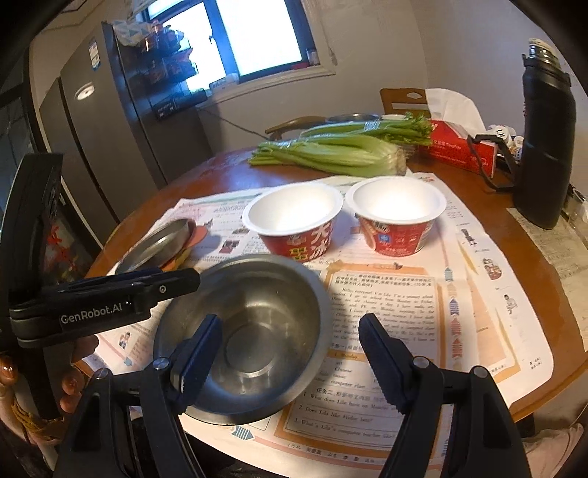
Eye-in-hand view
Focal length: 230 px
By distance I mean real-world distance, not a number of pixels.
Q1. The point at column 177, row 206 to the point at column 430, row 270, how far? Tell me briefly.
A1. About 52.2 centimetres apart.

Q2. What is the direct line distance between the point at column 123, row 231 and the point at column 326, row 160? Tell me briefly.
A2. Somewhere around 54.6 centimetres.

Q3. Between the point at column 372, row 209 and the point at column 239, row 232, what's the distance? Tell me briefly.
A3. They're about 18.6 centimetres apart.

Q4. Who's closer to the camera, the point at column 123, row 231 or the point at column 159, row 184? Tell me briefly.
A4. Looks like the point at column 123, row 231.

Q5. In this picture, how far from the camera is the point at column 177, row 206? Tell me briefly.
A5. Close to 48.4 centimetres.

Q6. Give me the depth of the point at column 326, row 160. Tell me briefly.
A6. Its depth is about 38.8 centimetres.

